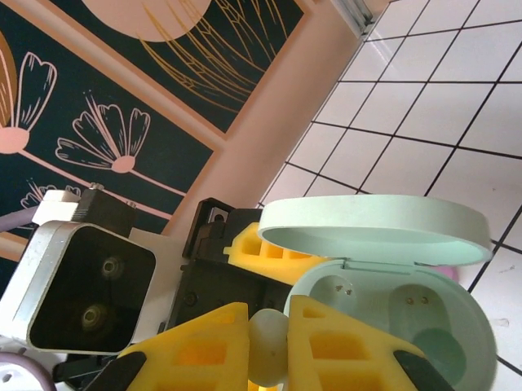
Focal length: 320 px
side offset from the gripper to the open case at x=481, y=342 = 5.4cm to the right.
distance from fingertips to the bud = 1.6cm.
